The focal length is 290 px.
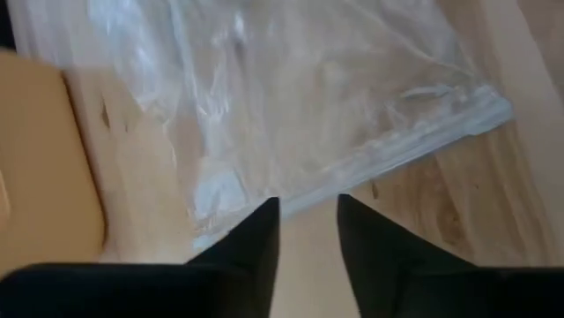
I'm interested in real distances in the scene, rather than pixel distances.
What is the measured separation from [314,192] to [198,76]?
12.5 cm

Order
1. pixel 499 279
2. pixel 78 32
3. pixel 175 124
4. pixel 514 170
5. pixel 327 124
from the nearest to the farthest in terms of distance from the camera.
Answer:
pixel 499 279 < pixel 514 170 < pixel 327 124 < pixel 175 124 < pixel 78 32

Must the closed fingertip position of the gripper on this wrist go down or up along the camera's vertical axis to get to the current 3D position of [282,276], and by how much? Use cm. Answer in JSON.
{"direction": "down", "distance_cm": 5.4}

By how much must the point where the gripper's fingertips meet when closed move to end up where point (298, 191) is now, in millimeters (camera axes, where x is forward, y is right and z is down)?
(64, -2, -1)

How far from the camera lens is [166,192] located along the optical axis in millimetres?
247

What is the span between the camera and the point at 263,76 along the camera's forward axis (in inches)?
7.15

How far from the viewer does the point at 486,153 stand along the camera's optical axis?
0.120 m

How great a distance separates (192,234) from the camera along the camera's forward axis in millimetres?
231

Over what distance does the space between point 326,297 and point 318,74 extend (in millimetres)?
129

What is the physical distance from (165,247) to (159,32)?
0.186m

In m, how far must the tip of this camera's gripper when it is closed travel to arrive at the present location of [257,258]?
0.049

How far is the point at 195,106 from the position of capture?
219 mm

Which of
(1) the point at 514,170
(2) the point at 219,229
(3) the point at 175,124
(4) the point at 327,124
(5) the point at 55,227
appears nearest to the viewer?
(1) the point at 514,170

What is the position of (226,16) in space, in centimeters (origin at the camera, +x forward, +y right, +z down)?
(19.6, -3.9, -10.0)

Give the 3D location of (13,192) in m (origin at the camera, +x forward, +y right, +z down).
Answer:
(0.244, -0.234, 0.026)

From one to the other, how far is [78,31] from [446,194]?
1.296 ft

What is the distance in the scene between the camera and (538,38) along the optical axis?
0.109 metres

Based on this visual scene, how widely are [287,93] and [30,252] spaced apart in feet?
0.876

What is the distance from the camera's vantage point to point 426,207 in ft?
0.442

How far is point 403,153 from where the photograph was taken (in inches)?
5.46

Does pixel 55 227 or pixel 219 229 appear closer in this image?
pixel 219 229

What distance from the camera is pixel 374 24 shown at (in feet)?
0.465

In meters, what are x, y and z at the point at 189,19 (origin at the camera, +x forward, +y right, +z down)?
(0.217, -0.073, -0.108)

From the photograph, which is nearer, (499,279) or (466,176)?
(499,279)

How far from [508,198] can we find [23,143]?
0.375 meters

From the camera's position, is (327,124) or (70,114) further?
(70,114)

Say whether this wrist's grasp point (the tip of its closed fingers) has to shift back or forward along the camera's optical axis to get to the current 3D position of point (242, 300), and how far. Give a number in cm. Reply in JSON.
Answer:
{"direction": "back", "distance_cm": 5.7}
